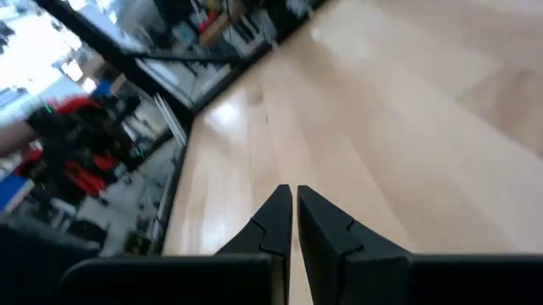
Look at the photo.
A string stretched from the spot at 411,80 to the spot at 129,76 would measure 25.3 in.
The depth of the spot at 391,77 is 12.5 in.
Of the spot at 411,80 and the spot at 465,209, the one farther from the camera is the spot at 411,80.
The picture puts the spot at 80,213 at a depth of 129.0 in.
The spot at 129,76 sits 26.8 in from the camera.
The spot at 461,80 is at a depth of 9.8 in.
The distance between the lens and the spot at 502,190 is 6.9 in.
